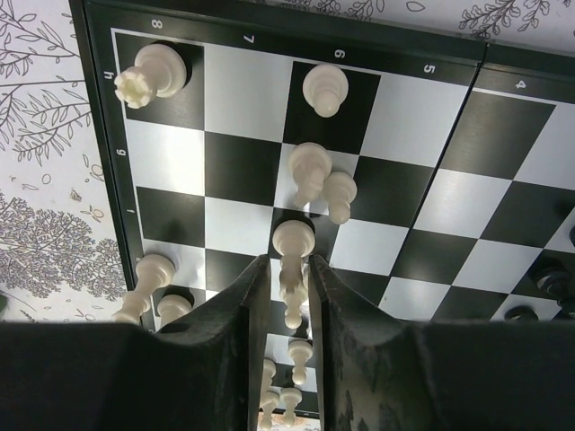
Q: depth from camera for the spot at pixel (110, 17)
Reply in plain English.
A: Depth: 119 millimetres.
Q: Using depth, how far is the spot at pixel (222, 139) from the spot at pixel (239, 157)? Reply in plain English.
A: Around 10 millimetres.
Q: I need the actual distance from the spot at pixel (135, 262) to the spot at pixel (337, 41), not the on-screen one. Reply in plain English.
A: 148 millimetres or so.
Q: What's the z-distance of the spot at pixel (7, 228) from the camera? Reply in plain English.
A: Estimated at 203 millimetres.
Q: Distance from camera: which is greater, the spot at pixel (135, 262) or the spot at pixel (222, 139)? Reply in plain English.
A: The spot at pixel (135, 262) is further away.
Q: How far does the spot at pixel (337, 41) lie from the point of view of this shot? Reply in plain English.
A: Roughly 118 millimetres from the viewpoint.
